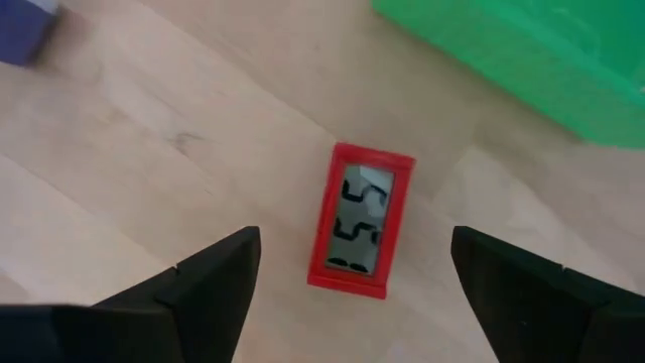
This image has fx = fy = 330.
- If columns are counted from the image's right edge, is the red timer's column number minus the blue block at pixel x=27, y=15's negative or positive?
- negative
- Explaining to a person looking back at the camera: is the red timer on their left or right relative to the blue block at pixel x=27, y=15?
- left
